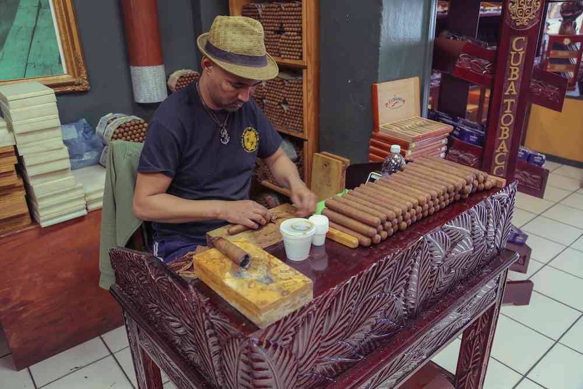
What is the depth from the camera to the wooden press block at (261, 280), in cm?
112.2
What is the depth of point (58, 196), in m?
2.48
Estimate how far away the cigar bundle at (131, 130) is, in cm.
299.4
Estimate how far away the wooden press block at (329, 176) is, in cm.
322.3
